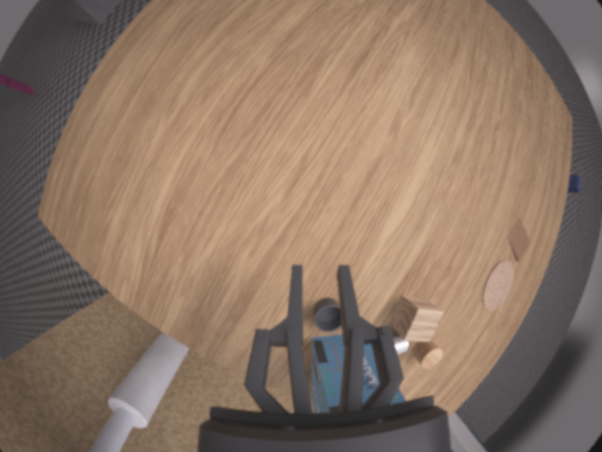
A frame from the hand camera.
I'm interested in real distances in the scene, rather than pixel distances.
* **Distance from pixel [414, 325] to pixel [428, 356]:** 0.082 metres
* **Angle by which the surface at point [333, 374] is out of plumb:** 0°
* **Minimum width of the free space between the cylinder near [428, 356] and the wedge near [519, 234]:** 0.215 metres
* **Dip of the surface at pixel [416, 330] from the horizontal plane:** 1°
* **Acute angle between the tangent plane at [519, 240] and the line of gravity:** 82°
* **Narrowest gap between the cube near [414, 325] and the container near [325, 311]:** 0.076 metres
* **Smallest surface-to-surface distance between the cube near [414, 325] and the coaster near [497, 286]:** 0.127 metres
